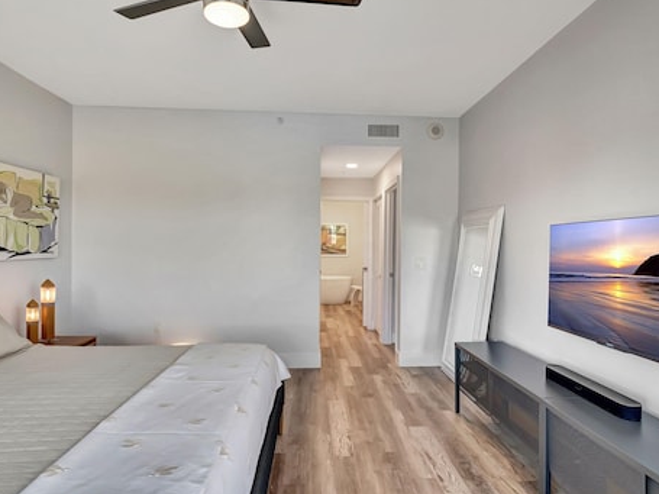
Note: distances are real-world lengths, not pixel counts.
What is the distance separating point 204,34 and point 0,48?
1.55 m

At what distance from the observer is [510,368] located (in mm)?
2640

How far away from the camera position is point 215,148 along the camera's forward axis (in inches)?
174

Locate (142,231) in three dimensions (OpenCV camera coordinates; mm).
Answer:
(-1910, -156, 4375)

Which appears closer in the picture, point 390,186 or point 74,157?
point 74,157

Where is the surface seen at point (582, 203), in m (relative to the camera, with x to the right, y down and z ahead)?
(1.51, -0.26, 2.49)

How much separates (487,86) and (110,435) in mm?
3662

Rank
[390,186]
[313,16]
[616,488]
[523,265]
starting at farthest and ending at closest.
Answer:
1. [390,186]
2. [523,265]
3. [313,16]
4. [616,488]

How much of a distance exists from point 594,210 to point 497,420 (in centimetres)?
143

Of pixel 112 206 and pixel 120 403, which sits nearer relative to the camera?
pixel 120 403

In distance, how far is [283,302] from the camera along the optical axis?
4445 mm

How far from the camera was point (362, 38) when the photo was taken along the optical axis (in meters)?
2.85

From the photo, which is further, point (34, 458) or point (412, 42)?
point (412, 42)

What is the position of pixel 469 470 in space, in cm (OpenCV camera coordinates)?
(83, 132, 243)

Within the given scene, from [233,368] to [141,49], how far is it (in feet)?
7.85

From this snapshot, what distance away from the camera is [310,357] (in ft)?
14.6

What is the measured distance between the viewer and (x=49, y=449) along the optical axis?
1.40m

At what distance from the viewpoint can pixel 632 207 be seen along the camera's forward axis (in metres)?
2.09

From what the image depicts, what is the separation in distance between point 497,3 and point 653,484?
246 cm

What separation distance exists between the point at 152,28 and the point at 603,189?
2921 mm

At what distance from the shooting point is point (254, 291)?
4433 millimetres

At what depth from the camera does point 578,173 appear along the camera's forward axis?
254 cm

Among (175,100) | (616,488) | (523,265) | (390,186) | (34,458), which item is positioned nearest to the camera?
(34,458)
